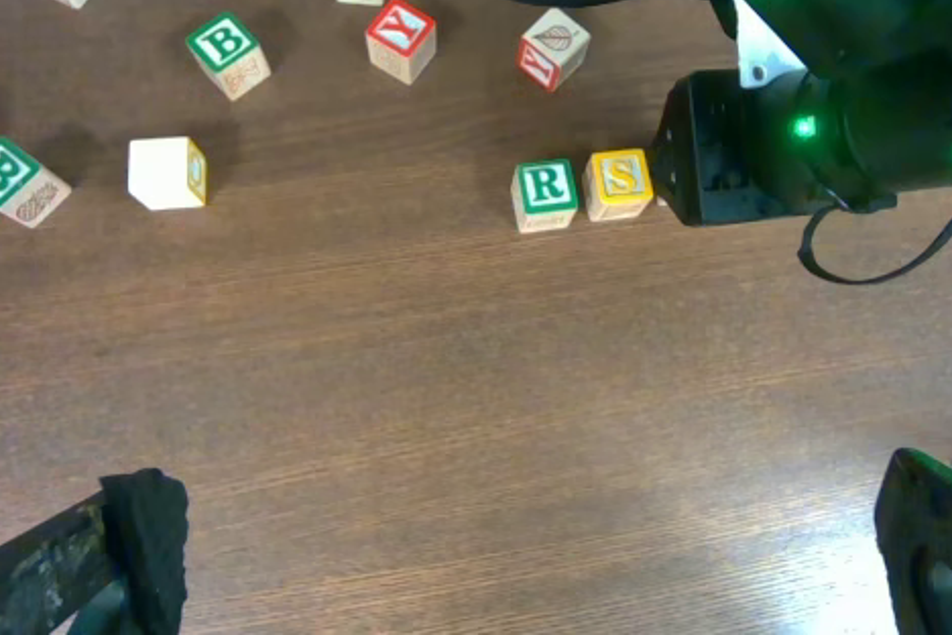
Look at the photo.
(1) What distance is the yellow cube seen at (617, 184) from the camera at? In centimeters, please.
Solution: 36.3 cm
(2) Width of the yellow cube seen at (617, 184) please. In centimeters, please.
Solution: 3.6 cm
